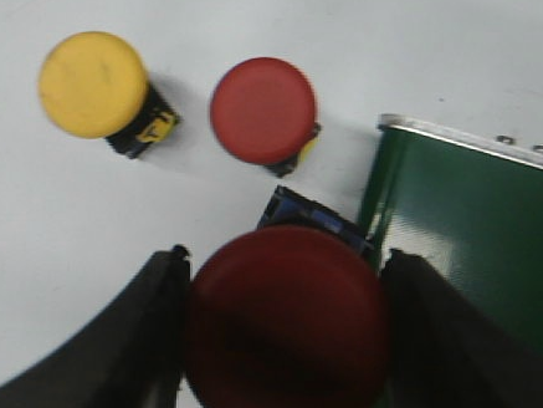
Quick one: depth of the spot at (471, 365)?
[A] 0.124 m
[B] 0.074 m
B
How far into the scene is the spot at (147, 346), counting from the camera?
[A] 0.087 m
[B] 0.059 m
A
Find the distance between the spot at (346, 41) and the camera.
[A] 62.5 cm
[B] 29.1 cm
B
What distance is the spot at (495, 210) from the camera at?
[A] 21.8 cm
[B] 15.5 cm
A
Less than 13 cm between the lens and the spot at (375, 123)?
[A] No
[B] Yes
A
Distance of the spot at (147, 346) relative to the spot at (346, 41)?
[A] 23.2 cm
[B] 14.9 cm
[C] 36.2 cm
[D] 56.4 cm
A
